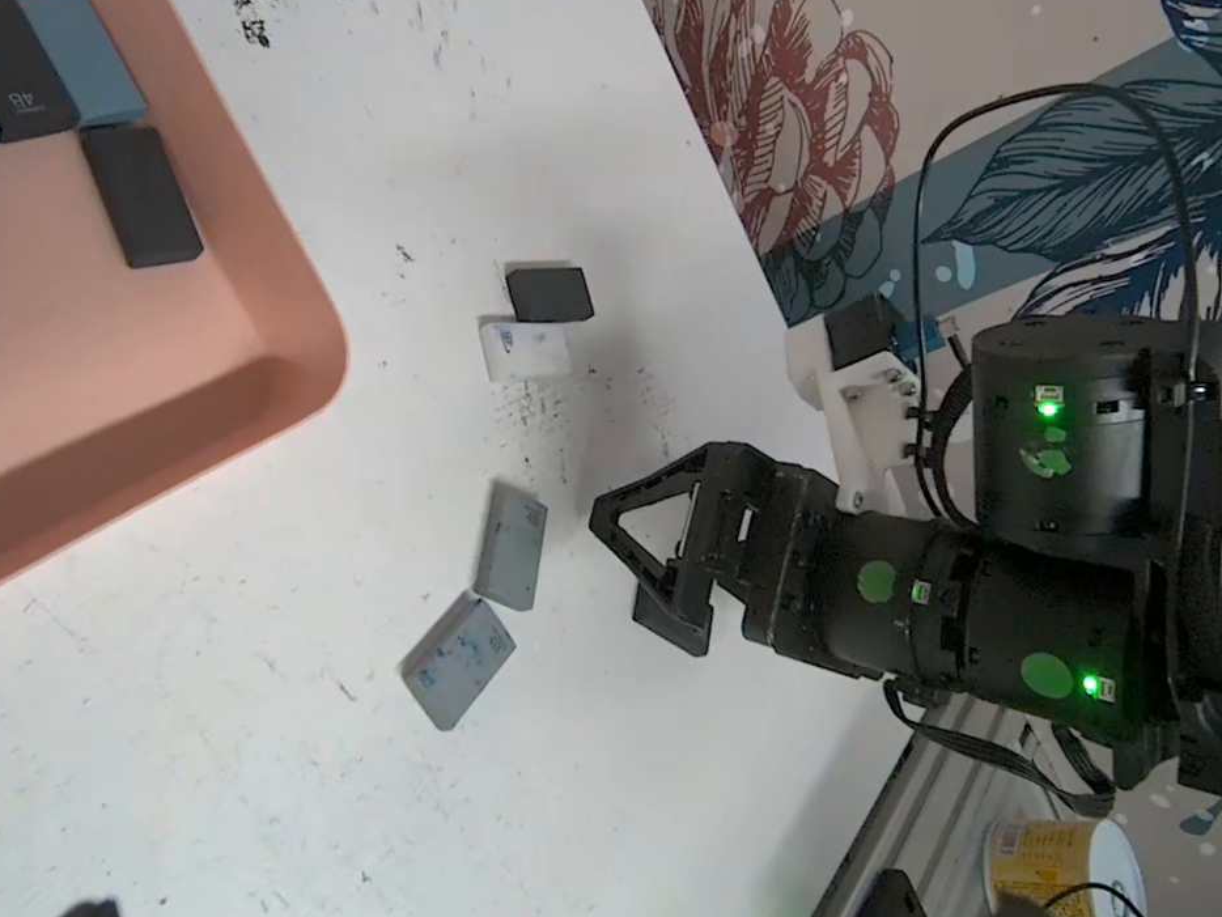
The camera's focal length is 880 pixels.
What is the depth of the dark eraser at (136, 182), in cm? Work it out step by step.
Real span: about 4.9 cm
Edge pixels: (114, 124), (168, 263)
Span in the image = sqrt((168 - 114)^2 + (263 - 124)^2) = 149 px
Depth = focal length * real span / span in the image = 880 * 4.9 / 149 = 28.9 cm
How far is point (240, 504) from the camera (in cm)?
31.1
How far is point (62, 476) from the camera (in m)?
0.275
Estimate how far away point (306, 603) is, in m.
0.318
